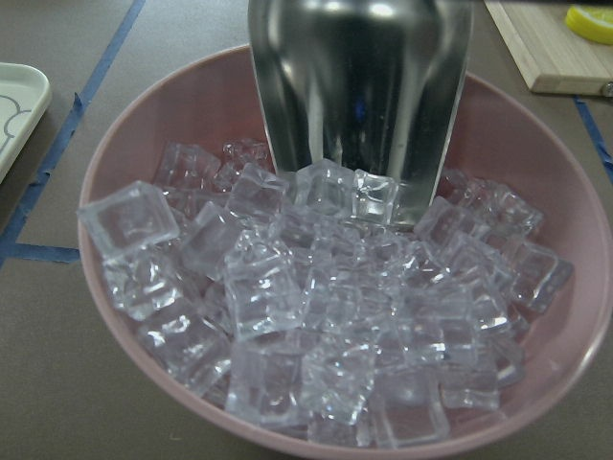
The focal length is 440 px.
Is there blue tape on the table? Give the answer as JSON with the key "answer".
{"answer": "yes"}
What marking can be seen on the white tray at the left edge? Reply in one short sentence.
It has thin, dark curved lines drawn on it.
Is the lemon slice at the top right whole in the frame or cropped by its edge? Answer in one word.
Cropped
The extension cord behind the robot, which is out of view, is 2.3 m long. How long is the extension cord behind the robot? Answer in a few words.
2.3 m long
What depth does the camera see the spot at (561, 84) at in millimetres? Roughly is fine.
about 381 mm
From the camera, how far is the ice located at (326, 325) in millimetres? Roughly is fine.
about 174 mm
